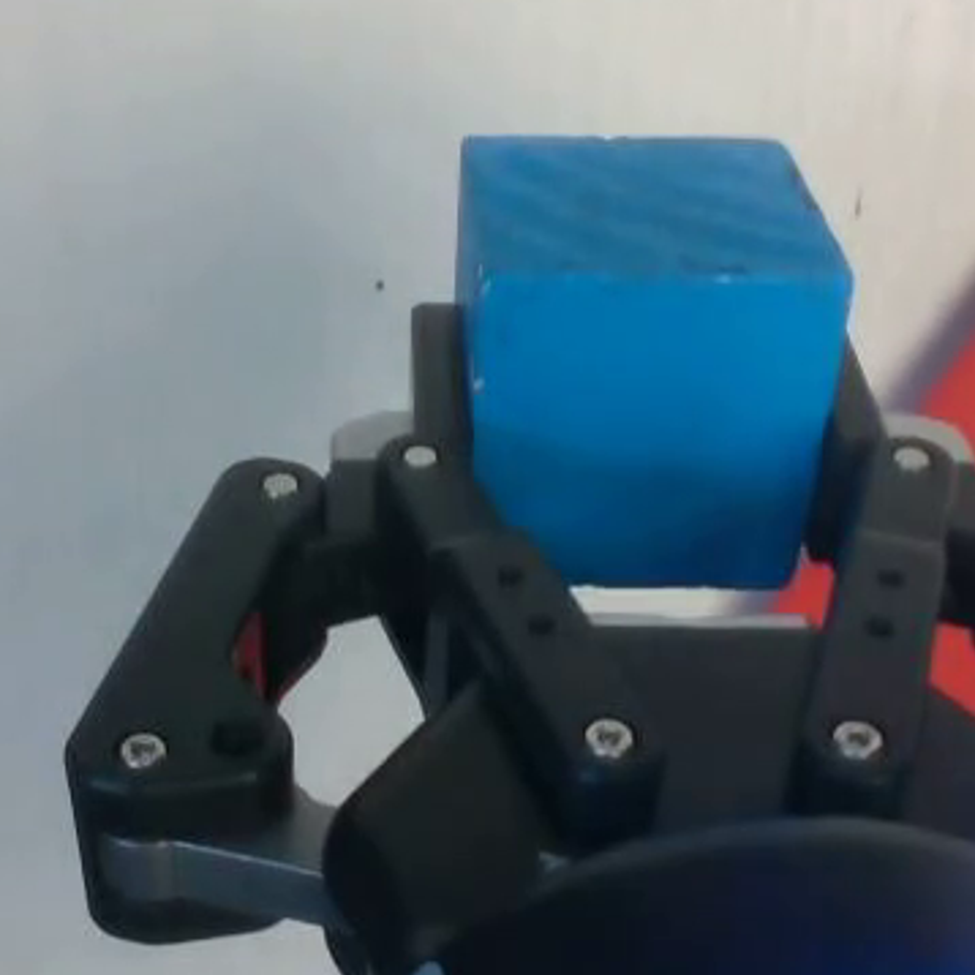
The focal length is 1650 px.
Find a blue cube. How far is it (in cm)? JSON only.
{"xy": [654, 284], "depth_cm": 18.0}
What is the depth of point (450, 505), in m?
0.175
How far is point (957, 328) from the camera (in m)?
0.406
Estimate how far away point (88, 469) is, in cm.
44.0
